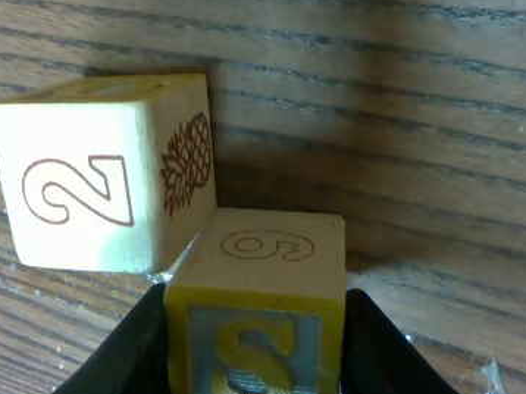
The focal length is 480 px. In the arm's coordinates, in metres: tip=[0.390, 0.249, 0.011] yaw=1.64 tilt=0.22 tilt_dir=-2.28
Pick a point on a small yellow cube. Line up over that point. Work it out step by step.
Small yellow cube: pixel (253, 294)
Spot straight below the gripper: (271, 312)
Error right in the image ≈ 0.000 m
Error up in the image ≈ 0.015 m
Image right, in the arm's axes = (cos(yaw), sin(yaw)) = (cos(1.64), sin(1.64)) = (-0.069, 0.998)
Image up, in the arm's axes = (-sin(yaw), cos(yaw)) = (-0.998, -0.069)
Move = error right * image right + error up * image up = 0.000 * (-0.069, 0.998) + 0.015 * (-0.998, -0.069) = (-0.015, -0.001) m
Goal = tip + move = (0.390, 0.249) + (-0.015, -0.001) = (0.375, 0.248) m
Length of the move = sqrt((-0.015)^2 + (-0.001)^2) = 0.015 m
Already lined up (within 0.02 m)? 0.015 < 0.02, so yes
